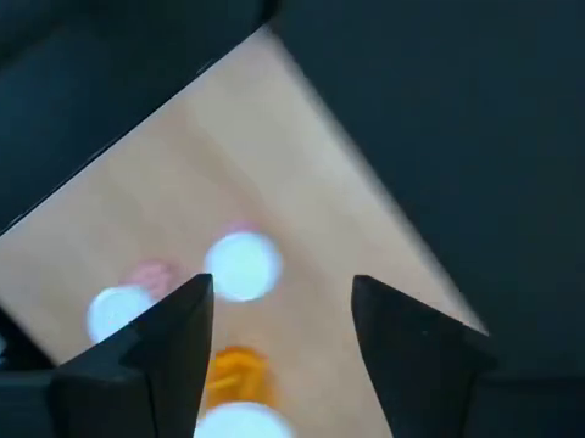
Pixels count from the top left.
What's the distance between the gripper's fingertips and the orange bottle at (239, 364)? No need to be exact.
12 centimeters.
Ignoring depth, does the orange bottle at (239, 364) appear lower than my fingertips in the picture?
Yes.
